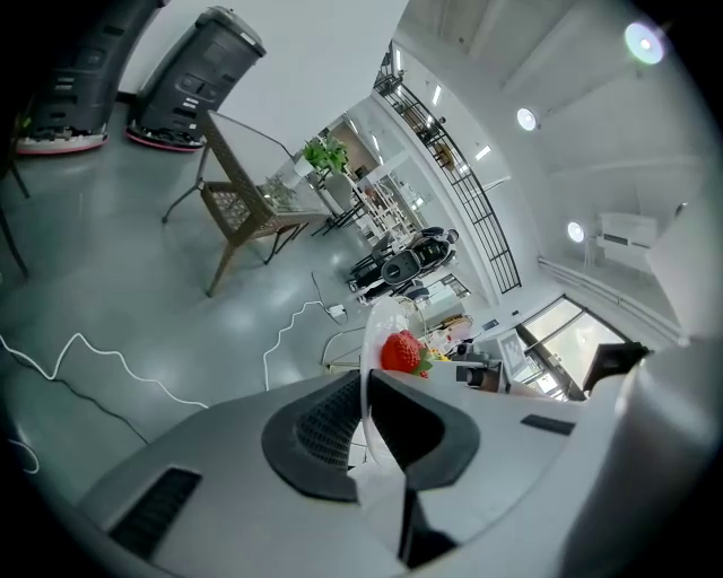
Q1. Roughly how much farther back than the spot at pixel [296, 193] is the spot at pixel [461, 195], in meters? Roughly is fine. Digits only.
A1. 3.5

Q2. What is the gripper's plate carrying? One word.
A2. Strawberry

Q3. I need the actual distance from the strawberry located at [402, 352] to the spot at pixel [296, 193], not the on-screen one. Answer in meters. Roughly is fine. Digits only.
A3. 0.9

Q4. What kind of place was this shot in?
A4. Large indoor space with a smooth floor

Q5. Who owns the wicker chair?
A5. Can't tell from the photo

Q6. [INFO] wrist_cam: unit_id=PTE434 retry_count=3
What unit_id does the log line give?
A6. The unit_id in the log line is PTE434.

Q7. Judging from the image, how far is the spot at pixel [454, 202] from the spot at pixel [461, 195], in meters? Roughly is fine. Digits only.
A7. 0.4

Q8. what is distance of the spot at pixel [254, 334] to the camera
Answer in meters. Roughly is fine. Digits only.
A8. 0.9

